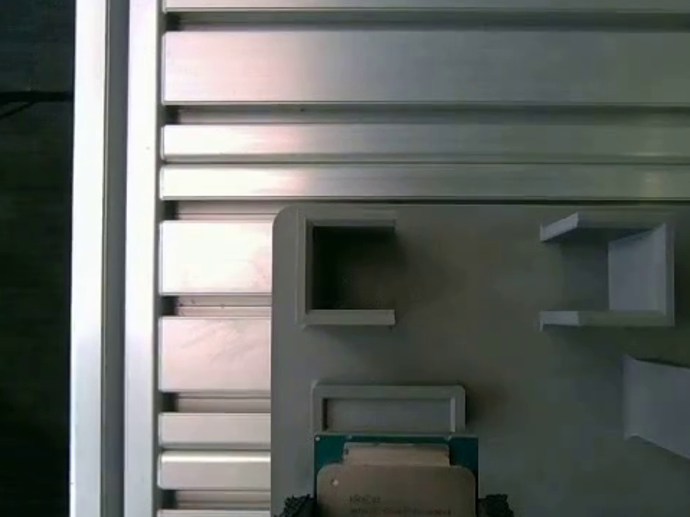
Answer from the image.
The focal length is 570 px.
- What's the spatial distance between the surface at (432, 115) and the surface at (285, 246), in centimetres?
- 8.2 cm.
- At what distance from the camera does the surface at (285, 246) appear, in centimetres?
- 23.1 cm.
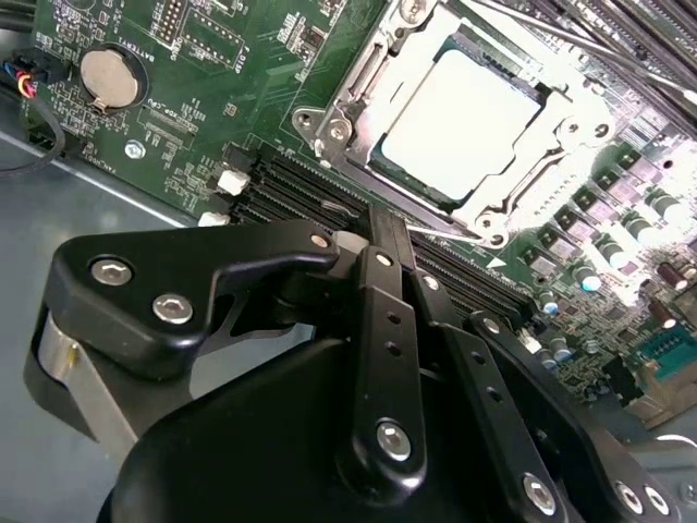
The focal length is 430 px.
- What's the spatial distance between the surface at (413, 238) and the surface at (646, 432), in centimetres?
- 14.9 cm.
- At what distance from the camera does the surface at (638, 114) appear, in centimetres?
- 15.4 cm.
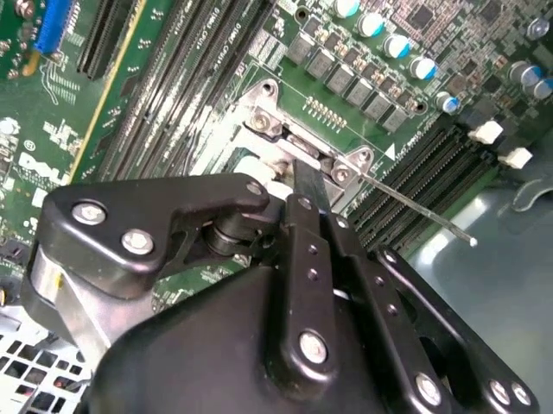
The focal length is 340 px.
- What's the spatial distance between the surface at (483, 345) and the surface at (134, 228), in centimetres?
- 9.7 cm.
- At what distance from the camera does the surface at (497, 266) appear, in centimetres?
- 15.4 cm.
